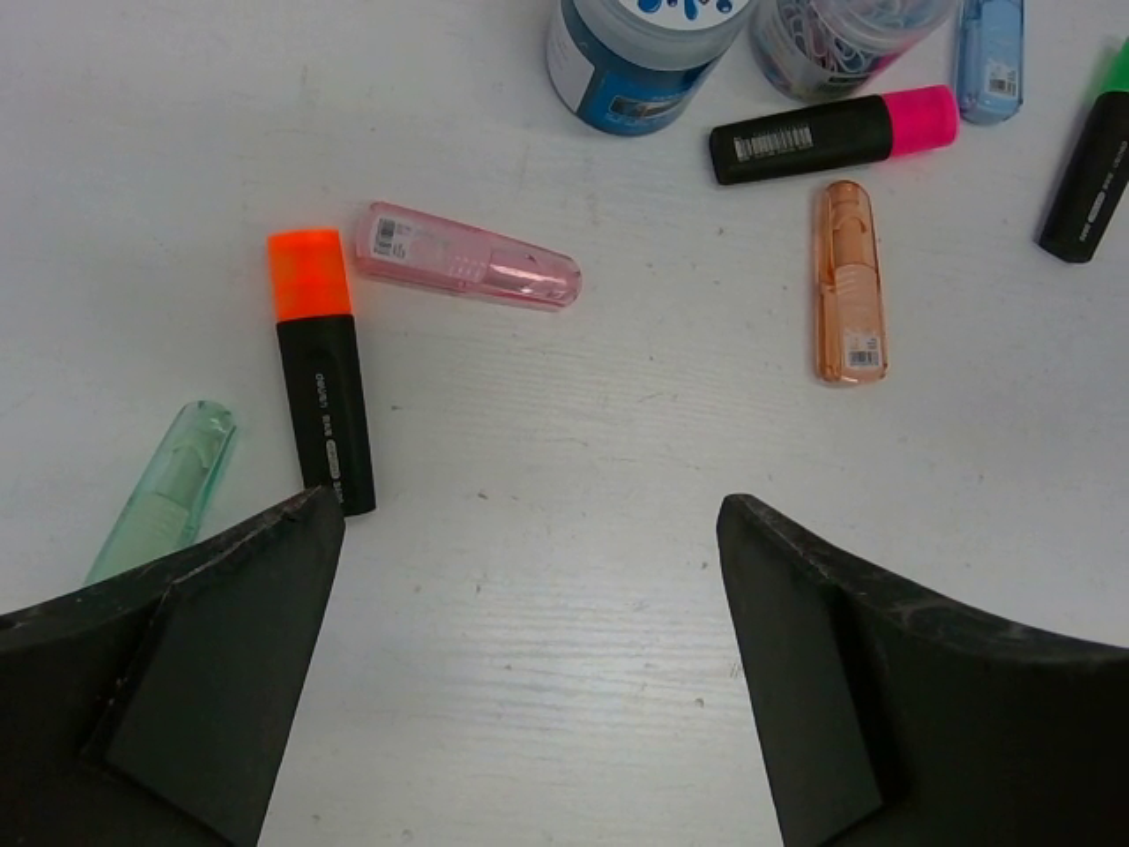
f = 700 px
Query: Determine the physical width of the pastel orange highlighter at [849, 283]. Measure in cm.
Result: I'd estimate 2.6 cm.
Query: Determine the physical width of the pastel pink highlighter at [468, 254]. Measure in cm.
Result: I'd estimate 2.6 cm.
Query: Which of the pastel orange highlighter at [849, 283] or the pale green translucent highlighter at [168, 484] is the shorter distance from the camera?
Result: The nearer one is the pale green translucent highlighter.
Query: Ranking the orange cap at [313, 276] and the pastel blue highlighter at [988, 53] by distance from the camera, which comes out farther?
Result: The pastel blue highlighter is further away.
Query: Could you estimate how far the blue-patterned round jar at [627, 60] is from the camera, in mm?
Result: 230 mm.
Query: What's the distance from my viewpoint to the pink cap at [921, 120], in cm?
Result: I'd say 28.5 cm.
